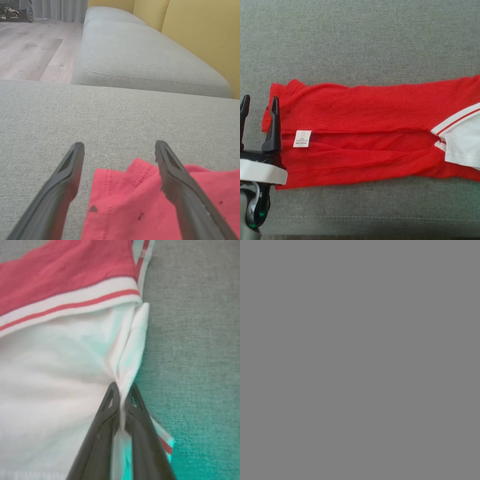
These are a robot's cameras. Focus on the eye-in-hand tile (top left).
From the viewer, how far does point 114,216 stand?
0.13 meters

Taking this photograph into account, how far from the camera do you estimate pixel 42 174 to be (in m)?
0.17

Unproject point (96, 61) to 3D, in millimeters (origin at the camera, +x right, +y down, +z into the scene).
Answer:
(-75, -188, 588)

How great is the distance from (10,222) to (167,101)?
0.31m

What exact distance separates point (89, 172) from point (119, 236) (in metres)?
0.07

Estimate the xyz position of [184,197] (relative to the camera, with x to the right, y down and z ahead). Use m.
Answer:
(0.025, 0.030, 0.068)

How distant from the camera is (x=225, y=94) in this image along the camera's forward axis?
0.64 m

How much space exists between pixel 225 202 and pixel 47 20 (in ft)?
12.21

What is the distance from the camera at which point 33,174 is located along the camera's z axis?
173 mm

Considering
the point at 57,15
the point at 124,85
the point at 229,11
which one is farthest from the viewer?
the point at 57,15

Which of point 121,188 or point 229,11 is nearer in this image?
point 121,188

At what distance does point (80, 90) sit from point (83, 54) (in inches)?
14.48

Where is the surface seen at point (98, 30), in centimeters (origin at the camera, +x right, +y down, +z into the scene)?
(-11.6, -47.8, 98.1)

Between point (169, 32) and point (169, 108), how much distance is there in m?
1.21

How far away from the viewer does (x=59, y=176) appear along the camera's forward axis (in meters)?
0.08

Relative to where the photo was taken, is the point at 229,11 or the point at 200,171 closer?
the point at 200,171

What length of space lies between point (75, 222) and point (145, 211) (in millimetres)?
58

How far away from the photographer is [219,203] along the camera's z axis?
0.15 m

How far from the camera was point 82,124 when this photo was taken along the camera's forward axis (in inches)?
9.78

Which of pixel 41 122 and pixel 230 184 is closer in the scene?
pixel 230 184

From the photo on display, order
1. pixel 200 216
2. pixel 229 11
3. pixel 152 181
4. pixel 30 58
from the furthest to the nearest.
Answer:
1. pixel 30 58
2. pixel 229 11
3. pixel 152 181
4. pixel 200 216

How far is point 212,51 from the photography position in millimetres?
833

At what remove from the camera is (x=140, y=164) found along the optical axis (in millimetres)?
170
